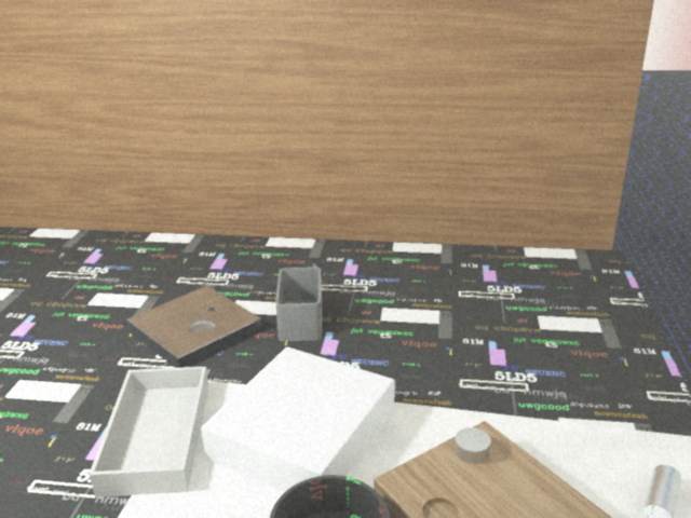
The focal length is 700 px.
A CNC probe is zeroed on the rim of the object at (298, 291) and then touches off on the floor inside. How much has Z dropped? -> 3.7 centimeters
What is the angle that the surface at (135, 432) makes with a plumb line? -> 90 degrees
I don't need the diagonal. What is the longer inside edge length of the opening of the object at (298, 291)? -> 6.9 centimeters
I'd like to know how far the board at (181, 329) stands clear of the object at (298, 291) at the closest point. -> 1.6 centimeters
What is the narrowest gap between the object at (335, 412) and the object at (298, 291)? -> 5.6 centimeters
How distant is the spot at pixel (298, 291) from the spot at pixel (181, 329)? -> 12.6 centimeters
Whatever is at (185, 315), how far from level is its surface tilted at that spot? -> 0 degrees
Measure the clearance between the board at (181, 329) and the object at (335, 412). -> 7.4 centimeters
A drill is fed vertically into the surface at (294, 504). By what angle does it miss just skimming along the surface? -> 0 degrees
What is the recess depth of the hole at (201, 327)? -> 0.3 centimeters
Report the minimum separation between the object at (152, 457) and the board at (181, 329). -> 2.4 centimeters
